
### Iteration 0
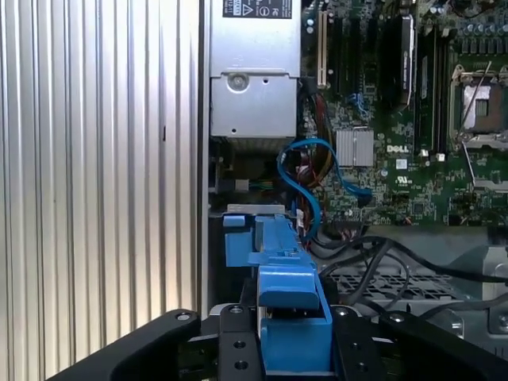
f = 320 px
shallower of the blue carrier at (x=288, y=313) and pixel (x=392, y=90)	The blue carrier at (x=288, y=313)

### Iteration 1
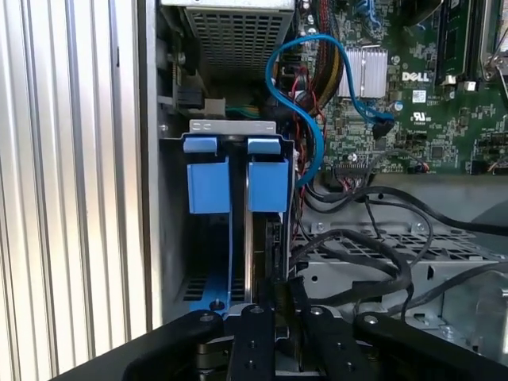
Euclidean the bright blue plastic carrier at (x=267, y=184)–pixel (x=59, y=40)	27.0 centimeters
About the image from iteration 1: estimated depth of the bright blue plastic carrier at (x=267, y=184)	16.6 centimeters
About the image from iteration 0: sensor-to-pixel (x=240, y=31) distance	22.8 centimeters
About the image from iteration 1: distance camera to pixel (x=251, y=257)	17.8 centimeters
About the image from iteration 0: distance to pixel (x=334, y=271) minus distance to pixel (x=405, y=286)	8.5 centimeters
